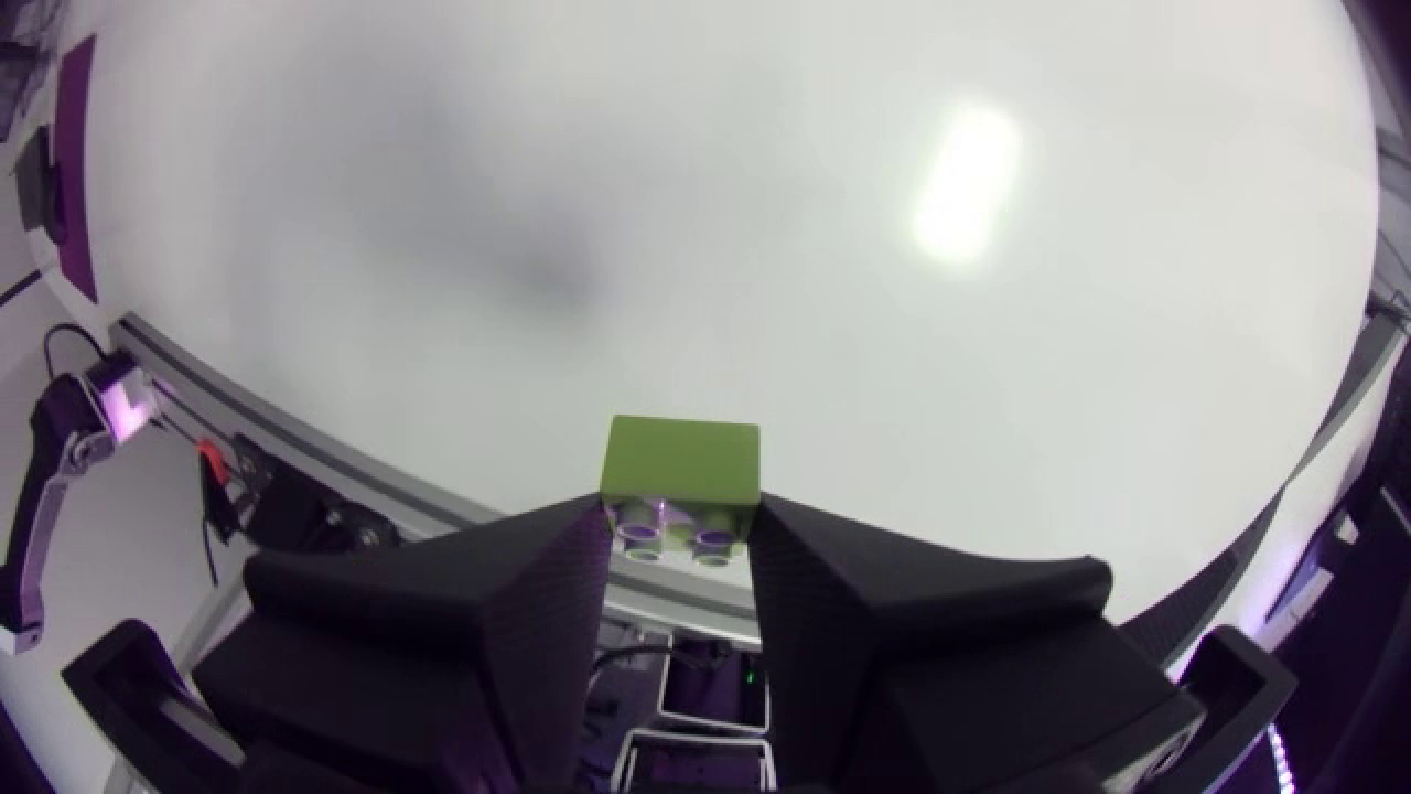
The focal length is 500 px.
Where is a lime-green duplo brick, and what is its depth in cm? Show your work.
Pixel: (682, 466)
Opposite edges: (601, 484), (759, 497)
Size in the image = sqrt((759 - 601)**2 + (497 - 484)**2) = 159 px
Actual size ~ 3.2 cm
Distance from the camera = focal length * actual size / size in the image = 500 * 3.2 / 159 = 10.1 cm
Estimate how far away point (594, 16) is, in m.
0.16
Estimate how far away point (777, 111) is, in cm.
17.3
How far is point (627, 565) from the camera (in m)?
0.29
